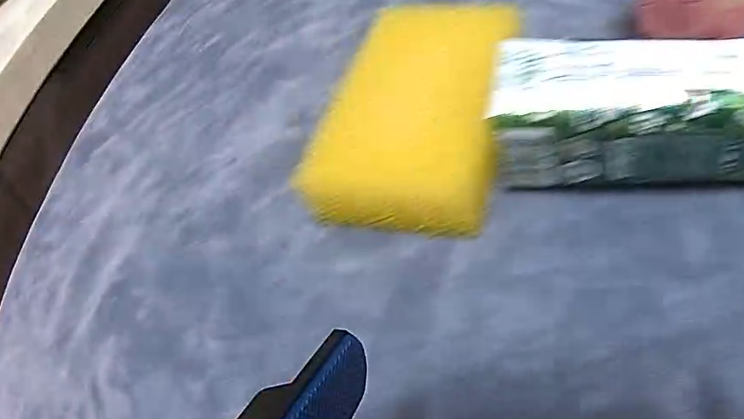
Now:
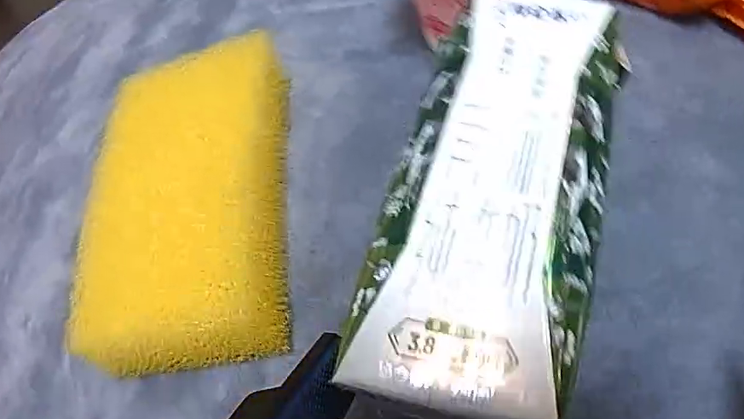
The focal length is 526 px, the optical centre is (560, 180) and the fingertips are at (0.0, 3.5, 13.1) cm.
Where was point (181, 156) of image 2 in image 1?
[423, 80]
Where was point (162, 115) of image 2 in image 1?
[410, 45]
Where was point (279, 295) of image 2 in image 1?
[484, 199]
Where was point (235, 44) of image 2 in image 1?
[485, 10]
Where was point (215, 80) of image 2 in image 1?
[463, 32]
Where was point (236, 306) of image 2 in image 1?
[447, 195]
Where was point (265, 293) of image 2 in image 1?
[478, 191]
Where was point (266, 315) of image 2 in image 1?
[470, 206]
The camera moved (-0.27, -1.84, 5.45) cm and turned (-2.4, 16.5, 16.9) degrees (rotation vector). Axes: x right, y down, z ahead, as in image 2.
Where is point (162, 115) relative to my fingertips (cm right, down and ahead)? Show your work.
Same point in image 1: (410, 45)
Lens distortion: too large to triangulate
Depth by eye: about 14.8 cm
Right of the camera: about -14.3 cm
Down from the camera: about -2.3 cm
Offset = (right, down, depth) - fingertips = (-14.3, -2.3, 14.8) - (0.0, 3.5, 13.1) = (-14.3, -5.8, 1.7) cm
Is that point where the fingertips would close? no
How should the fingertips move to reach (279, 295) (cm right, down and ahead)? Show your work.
Same point in image 1: (484, 199)
Lens distortion: too large to triangulate
Depth by eye: about 13.6 cm
Right of the camera: about -8.2 cm
Down from the camera: about 3.4 cm
Offset = (right, down, depth) - fingertips = (-8.2, 3.4, 13.6) - (0.0, 3.5, 13.1) = (-8.2, -0.1, 0.5) cm
Is that point where the fingertips would close? no
